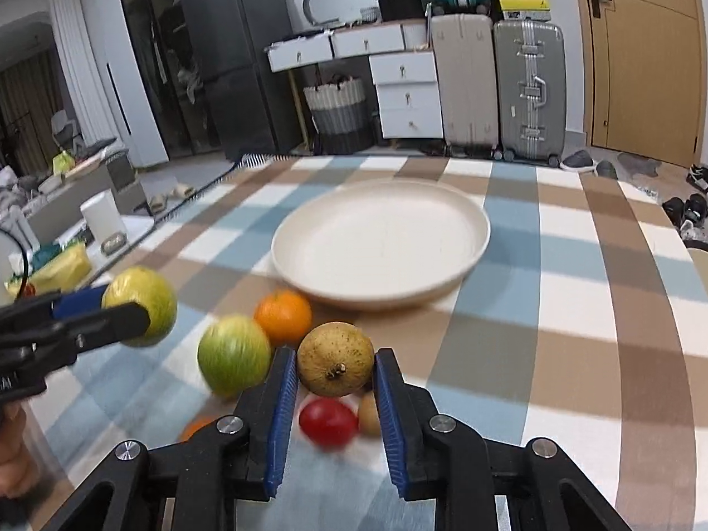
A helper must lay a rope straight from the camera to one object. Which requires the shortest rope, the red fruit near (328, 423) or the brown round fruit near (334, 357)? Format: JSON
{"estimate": "the brown round fruit"}
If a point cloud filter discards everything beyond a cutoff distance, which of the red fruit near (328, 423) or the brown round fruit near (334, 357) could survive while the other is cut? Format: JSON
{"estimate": "the brown round fruit"}
